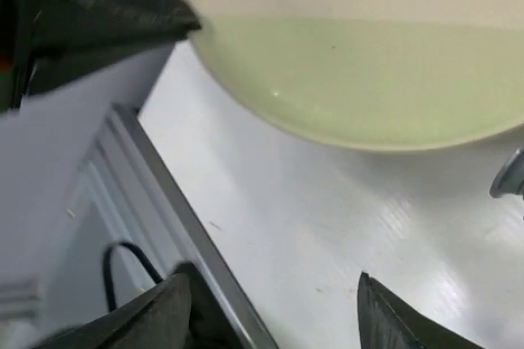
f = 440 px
Measure how far the cream plate at 371,57 is from the gripper's fingertips. Answer in a sentence. -> From the fingertips, the distance to the cream plate at 371,57 comes to 4.2 in.
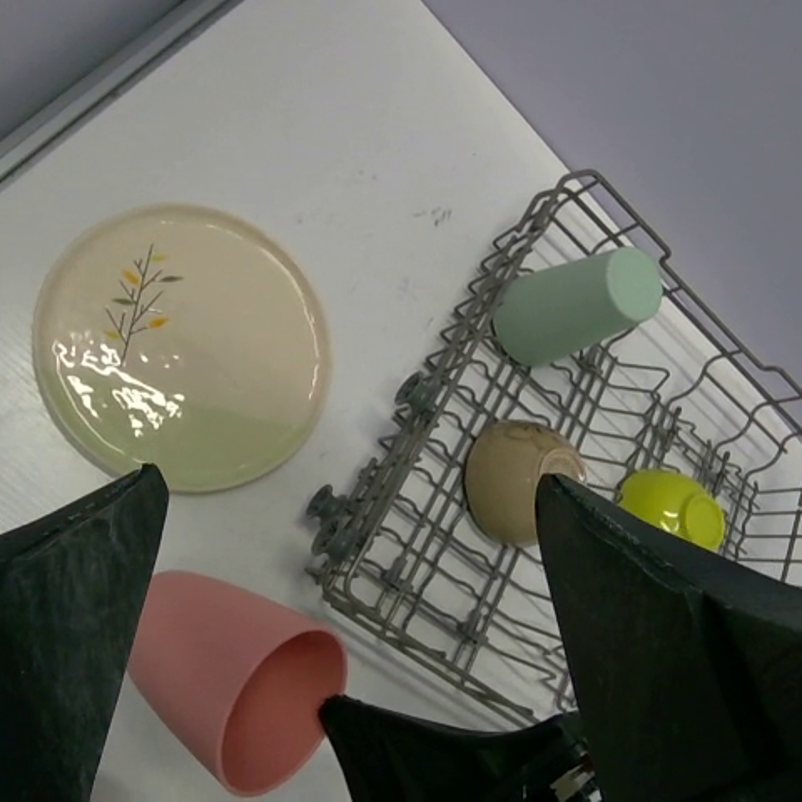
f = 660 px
Measure how far the mint-green cup at 560,309 is from the gripper's fingertips. Answer in a sentence. -> From the fingertips, the distance to the mint-green cup at 560,309 comes to 16.8 in.
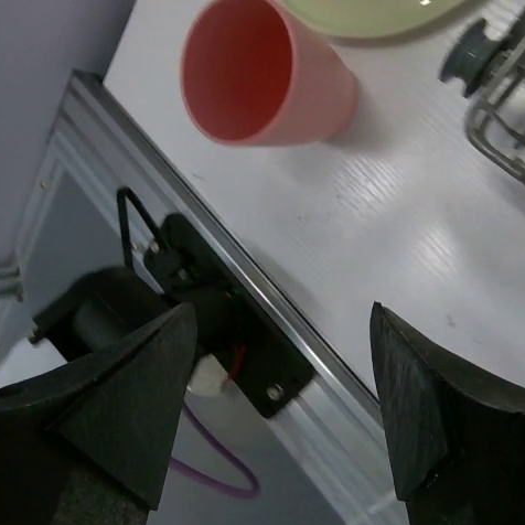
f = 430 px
Measure how far the smaller plate at 352,19 is from the gripper's fingertips. Answer in a sentence. -> From the fingertips, the distance to the smaller plate at 352,19 comes to 9.0 in.
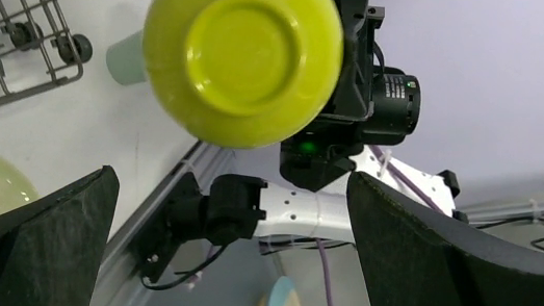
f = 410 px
Measure how far the bowl at 243,27 is from the gripper's fingertips. Answer in a sentence. -> From the fingertips, the distance to the bowl at 243,27 comes to 2.5 in.
